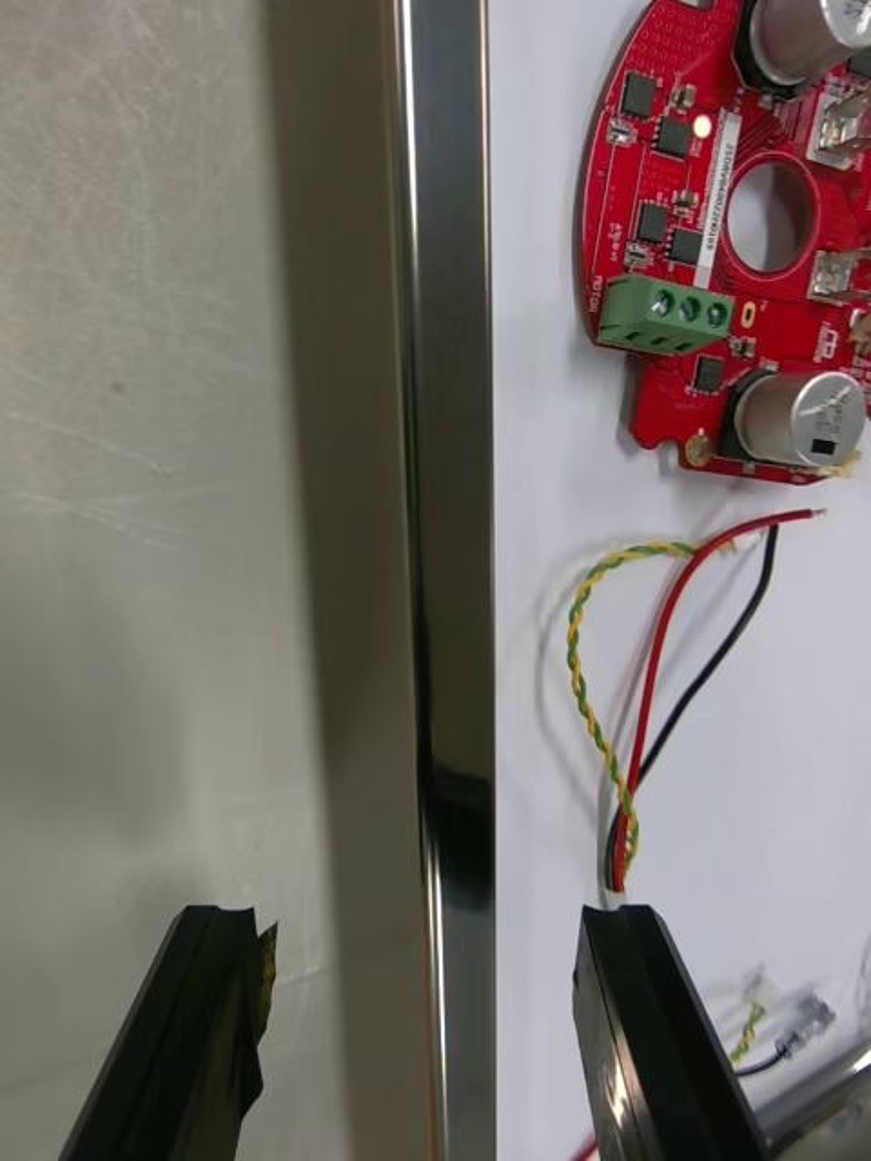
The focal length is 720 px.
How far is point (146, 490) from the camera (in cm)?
10.2
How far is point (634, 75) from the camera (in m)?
0.117
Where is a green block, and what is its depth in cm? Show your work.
Position in the image: (634, 312)
Edge pixels: (603, 305), (728, 333)
Size in pixels = √((728 - 603)² + (333 - 305)²) = 128 px
True size ≈ 2.3 cm
Distance = focal length × true size / size in pixels = 720 × 2.3 / 128 = 12.9 cm
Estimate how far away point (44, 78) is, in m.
0.086
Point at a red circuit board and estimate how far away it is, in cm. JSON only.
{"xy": [779, 320], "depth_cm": 14.0}
